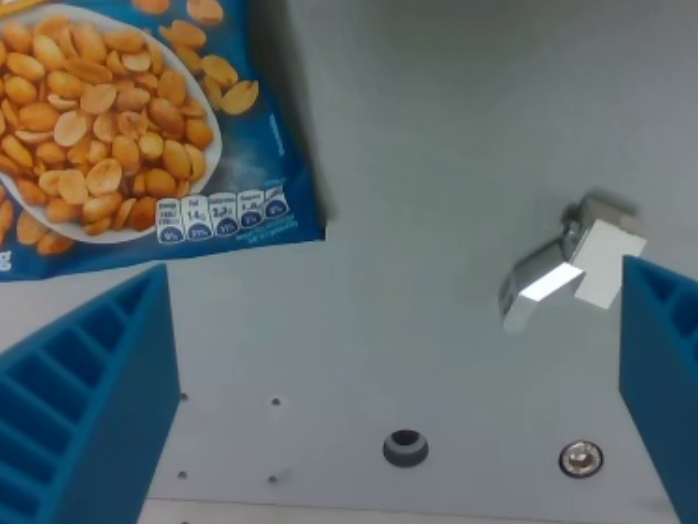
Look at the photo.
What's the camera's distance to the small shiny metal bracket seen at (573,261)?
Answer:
0.394 meters
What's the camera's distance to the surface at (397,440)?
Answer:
0.449 meters
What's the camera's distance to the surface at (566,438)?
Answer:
0.446 meters
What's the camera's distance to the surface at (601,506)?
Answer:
0.457 meters
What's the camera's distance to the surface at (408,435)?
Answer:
0.448 meters
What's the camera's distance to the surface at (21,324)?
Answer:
0.437 meters
